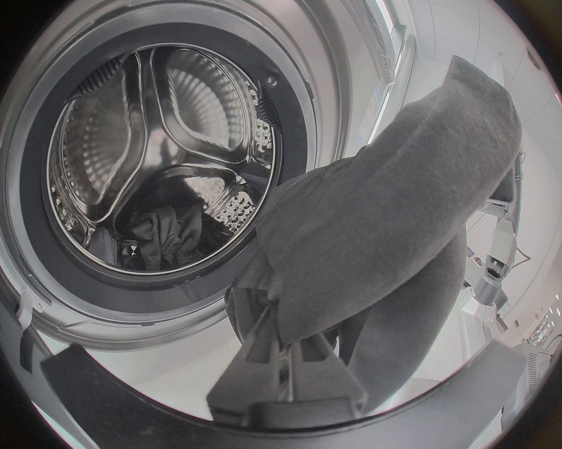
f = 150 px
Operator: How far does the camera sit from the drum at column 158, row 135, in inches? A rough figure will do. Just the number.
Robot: 9
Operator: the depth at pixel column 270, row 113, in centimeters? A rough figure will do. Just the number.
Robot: 16
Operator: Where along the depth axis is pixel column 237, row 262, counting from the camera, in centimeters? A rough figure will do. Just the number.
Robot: 26
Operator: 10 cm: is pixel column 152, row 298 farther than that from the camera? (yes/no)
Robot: Yes.
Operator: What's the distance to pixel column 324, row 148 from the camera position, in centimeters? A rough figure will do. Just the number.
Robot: 20
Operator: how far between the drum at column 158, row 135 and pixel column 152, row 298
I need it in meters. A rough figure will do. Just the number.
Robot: 0.31
